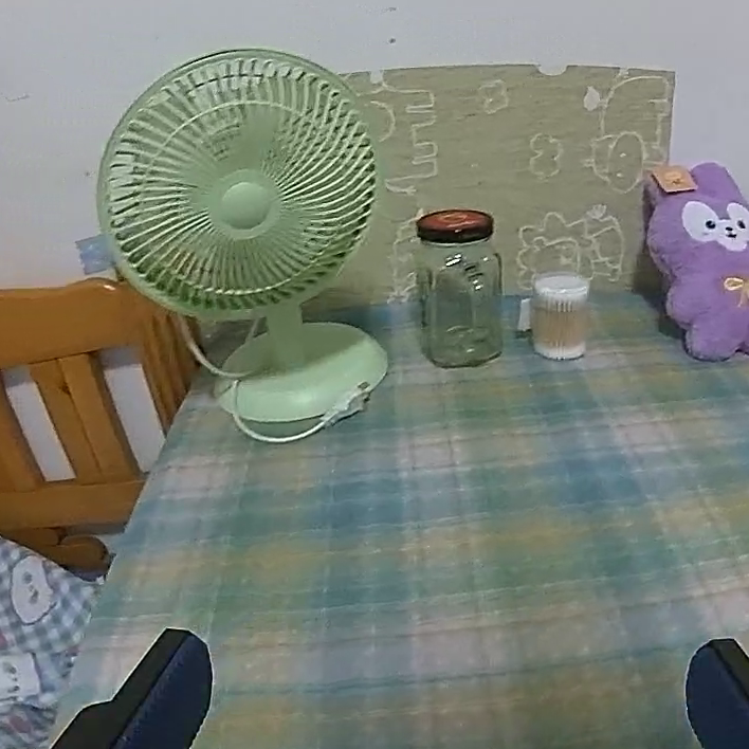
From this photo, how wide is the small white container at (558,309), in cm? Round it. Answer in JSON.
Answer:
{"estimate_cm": 7}
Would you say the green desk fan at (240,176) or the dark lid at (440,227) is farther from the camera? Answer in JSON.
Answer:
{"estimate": "dark lid"}
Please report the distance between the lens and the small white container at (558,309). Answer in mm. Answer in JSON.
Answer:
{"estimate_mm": 600}
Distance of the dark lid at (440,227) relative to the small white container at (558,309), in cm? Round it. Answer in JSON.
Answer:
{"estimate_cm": 14}
